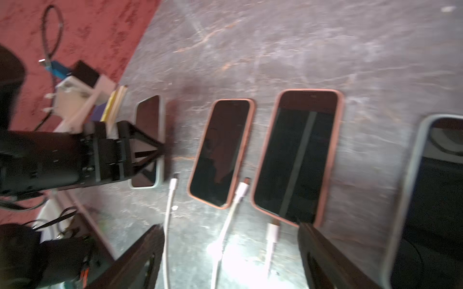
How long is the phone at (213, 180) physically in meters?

approx. 0.153 meters

